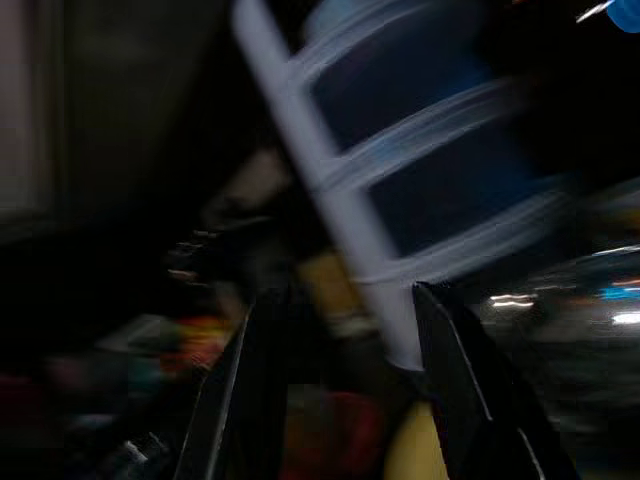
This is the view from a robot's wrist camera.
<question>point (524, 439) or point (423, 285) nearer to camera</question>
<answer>Point (524, 439).</answer>
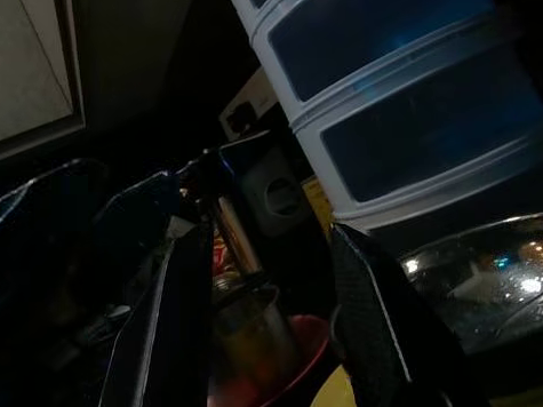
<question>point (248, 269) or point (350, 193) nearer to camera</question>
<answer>Point (350, 193).</answer>
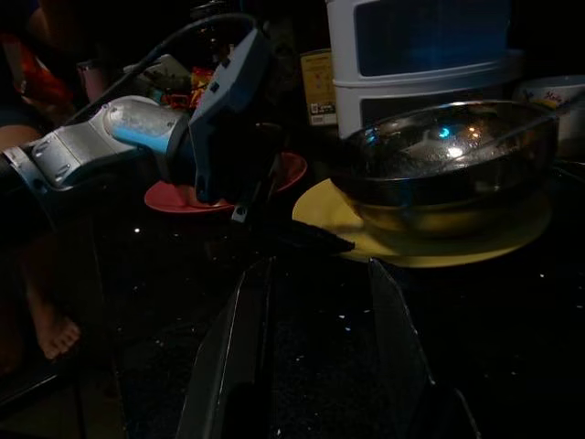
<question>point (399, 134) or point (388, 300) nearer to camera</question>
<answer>Point (388, 300).</answer>
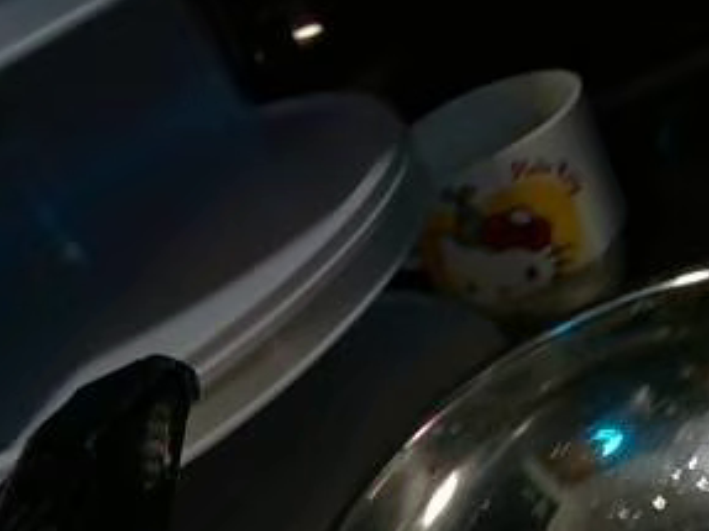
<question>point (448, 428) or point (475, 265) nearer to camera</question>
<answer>Point (448, 428).</answer>
